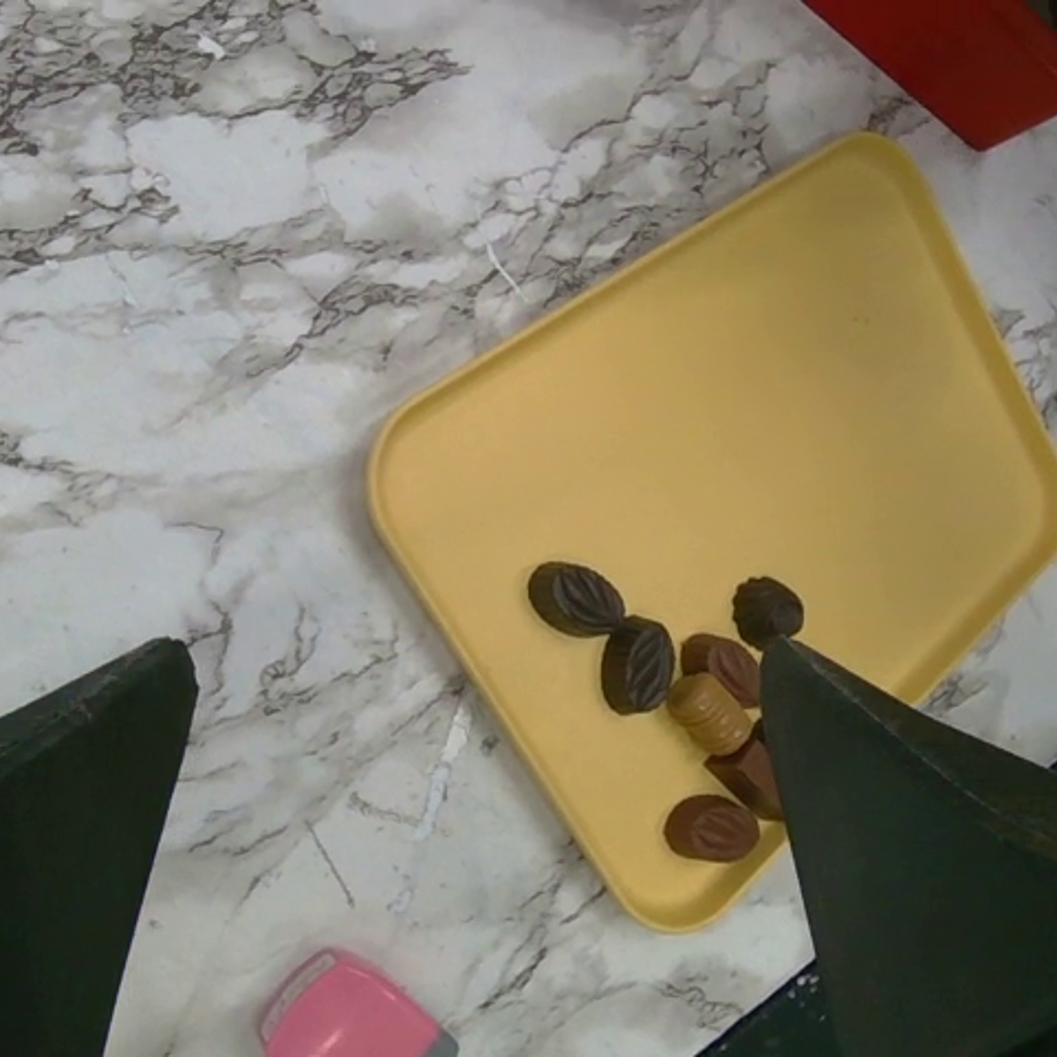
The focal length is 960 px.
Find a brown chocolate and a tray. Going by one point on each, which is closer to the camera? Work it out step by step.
Brown chocolate: pixel (637, 655), depth ≈ 34.4 cm
Tray: pixel (760, 417), depth ≈ 39.4 cm
Comparison: 34.4 < 39.4
Closer to the camera: brown chocolate
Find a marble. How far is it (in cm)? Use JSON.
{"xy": [40, 263], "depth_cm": 28.3}
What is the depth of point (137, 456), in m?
0.29
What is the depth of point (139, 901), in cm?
12.7
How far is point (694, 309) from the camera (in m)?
0.38
